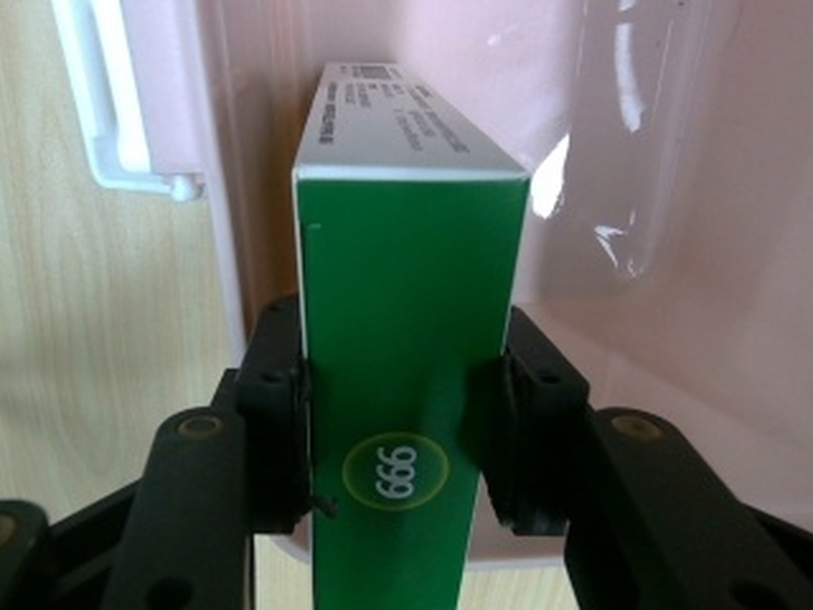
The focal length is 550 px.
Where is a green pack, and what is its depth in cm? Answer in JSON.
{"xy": [410, 184], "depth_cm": 7.0}
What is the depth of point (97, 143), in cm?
10.8
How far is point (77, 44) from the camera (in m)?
0.10
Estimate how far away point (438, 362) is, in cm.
8.2
